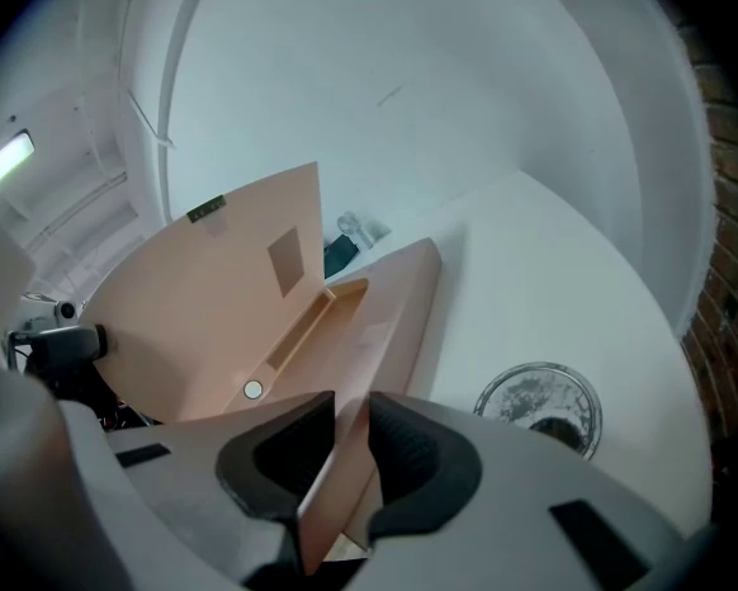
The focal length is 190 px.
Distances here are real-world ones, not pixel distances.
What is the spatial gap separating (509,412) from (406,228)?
48.9 cm

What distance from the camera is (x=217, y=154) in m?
0.60

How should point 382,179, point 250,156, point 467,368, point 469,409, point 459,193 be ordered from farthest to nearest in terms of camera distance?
1. point 250,156
2. point 382,179
3. point 459,193
4. point 467,368
5. point 469,409

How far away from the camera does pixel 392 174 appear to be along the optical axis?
0.46 metres

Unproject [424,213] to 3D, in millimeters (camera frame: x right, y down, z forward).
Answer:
(155, -227, 501)

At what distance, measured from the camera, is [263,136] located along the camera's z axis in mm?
494

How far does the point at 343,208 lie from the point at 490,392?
0.62m

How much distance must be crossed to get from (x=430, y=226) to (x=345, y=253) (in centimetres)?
29.6

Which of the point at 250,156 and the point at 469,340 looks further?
the point at 250,156

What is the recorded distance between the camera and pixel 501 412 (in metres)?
0.09

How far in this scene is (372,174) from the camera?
480 mm

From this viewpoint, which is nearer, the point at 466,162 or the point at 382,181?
the point at 466,162

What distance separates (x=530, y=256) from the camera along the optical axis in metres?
0.16

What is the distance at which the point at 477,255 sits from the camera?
220 millimetres

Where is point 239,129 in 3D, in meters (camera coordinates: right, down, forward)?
(-0.487, -0.637, 0.495)

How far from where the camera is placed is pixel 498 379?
0.10 metres

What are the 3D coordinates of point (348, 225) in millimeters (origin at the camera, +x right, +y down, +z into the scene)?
(-60, -208, 540)

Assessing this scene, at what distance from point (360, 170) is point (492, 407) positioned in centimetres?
58.2

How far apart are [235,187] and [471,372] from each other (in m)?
1.08

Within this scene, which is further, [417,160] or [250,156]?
[250,156]

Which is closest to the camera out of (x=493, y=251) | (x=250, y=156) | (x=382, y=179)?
(x=493, y=251)

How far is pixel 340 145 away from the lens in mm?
450

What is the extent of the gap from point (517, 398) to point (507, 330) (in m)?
0.05
